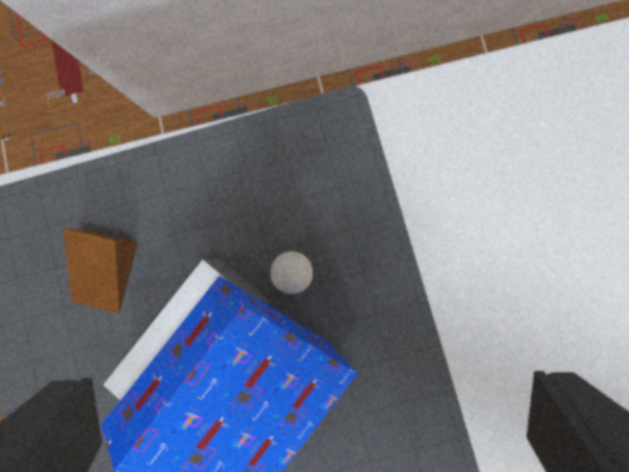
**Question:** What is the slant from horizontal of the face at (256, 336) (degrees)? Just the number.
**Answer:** 44

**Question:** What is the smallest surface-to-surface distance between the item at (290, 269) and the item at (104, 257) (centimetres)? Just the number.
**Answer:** 14.0

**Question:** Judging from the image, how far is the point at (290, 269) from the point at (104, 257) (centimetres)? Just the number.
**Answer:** 17.4

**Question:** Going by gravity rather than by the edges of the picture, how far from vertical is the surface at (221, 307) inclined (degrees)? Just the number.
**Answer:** 44

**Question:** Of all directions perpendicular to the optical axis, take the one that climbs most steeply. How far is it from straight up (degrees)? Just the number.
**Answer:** 87

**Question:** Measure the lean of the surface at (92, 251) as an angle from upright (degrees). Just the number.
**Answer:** 53

